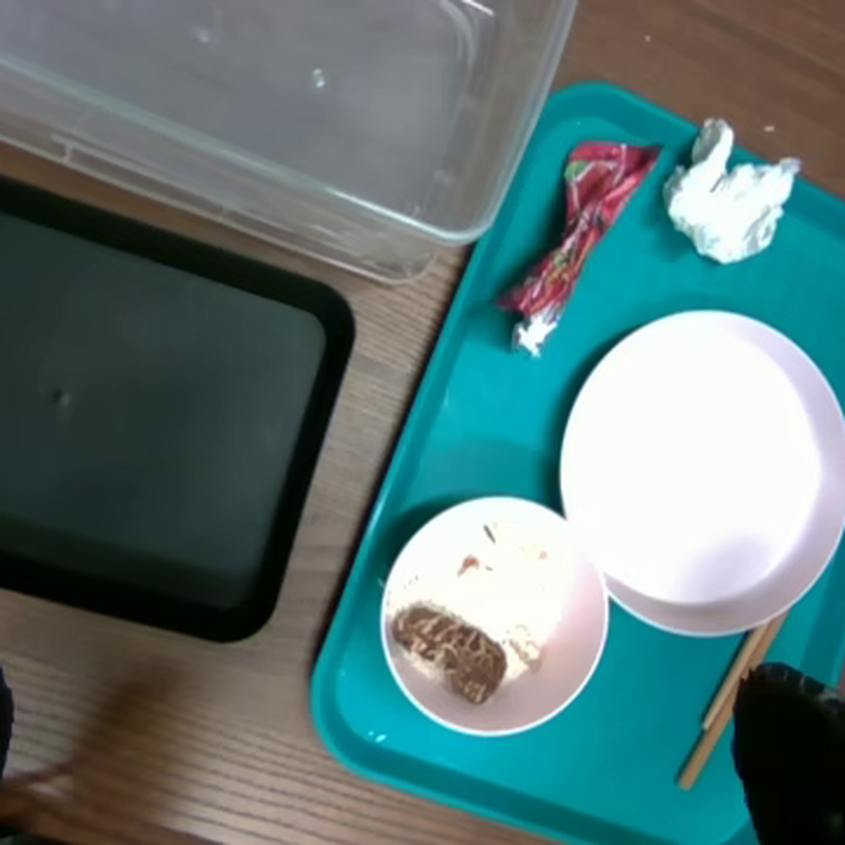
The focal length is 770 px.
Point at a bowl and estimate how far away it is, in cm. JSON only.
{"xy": [543, 590], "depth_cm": 41.5}
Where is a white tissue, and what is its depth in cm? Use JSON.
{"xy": [726, 203], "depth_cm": 42.8}
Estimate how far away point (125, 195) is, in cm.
39.9
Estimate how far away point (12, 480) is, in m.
0.388
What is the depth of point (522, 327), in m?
0.423
